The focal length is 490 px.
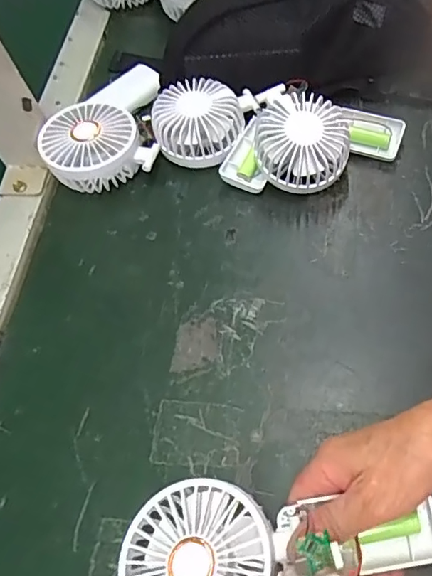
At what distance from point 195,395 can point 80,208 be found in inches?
8.60

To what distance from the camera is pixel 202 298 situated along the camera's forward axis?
425 millimetres

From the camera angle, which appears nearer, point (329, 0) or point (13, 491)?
point (13, 491)

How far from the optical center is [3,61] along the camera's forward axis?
443 mm

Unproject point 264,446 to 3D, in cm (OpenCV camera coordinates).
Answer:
(3.7, 11.3, 35.7)

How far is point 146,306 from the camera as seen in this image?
431 millimetres

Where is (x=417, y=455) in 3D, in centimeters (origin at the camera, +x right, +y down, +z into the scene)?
(11.2, 9.3, 26.0)

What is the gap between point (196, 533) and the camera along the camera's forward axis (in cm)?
29.6

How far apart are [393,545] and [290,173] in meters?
0.300

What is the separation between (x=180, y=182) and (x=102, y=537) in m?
0.303

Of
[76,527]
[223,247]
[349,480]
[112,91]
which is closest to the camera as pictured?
[349,480]

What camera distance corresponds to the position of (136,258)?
18.04 inches

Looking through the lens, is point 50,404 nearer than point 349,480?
No

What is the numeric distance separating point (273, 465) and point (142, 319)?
0.159m

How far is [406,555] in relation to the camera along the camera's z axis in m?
0.282

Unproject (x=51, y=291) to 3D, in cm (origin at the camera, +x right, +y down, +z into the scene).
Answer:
(-13.5, 0.3, 45.8)

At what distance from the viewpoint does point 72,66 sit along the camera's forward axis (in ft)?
1.902

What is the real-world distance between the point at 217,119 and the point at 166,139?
0.170 ft

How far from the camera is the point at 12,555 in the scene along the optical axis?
360mm

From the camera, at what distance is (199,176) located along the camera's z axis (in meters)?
0.486

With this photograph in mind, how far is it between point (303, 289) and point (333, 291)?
0.025 metres

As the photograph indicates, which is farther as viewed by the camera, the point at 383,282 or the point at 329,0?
the point at 329,0

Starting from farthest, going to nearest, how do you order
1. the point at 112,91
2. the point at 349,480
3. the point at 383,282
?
the point at 112,91, the point at 383,282, the point at 349,480
